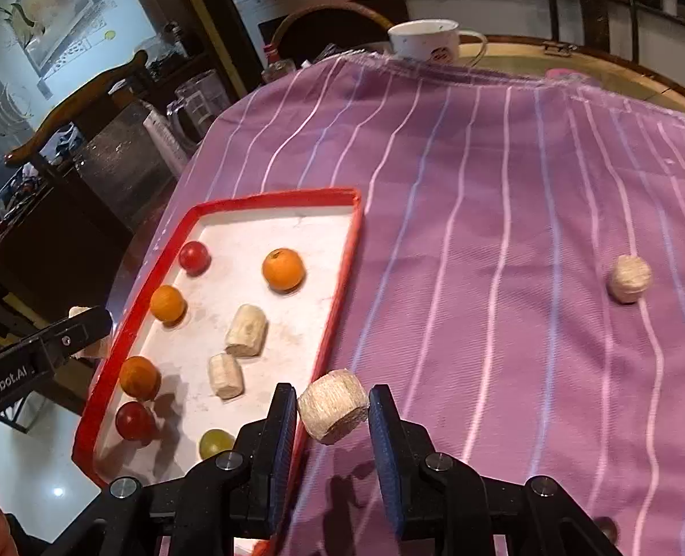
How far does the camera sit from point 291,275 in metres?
0.274

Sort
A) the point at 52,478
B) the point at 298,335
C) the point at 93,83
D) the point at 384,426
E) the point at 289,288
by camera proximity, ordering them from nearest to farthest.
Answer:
the point at 384,426 → the point at 298,335 → the point at 289,288 → the point at 93,83 → the point at 52,478

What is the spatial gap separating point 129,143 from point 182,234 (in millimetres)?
451

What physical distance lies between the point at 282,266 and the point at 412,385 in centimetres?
13.3

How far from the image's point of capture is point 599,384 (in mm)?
173

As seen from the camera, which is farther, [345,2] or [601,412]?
[345,2]

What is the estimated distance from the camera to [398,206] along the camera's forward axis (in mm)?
312

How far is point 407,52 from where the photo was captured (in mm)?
413

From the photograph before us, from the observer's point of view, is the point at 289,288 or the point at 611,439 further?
the point at 289,288

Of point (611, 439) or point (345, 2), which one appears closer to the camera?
point (611, 439)

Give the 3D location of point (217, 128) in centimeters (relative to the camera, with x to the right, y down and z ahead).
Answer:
(-16.8, -20.8, 43.1)

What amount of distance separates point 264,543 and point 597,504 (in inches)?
7.47

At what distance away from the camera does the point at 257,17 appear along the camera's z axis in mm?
1478

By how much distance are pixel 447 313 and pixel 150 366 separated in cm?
24.0

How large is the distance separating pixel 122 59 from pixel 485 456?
163.5 centimetres

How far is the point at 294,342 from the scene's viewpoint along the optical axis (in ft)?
0.836

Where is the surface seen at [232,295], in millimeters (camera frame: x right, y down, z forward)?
(-98, 15, 303)

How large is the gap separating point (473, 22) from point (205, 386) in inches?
64.17

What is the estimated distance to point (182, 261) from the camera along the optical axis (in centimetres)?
32.4

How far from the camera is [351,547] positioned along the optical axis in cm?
15.7

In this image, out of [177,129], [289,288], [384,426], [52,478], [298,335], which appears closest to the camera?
[384,426]

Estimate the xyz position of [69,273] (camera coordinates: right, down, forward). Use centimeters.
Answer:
(-92.4, -3.5, 93.1)

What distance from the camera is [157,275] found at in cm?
32.5
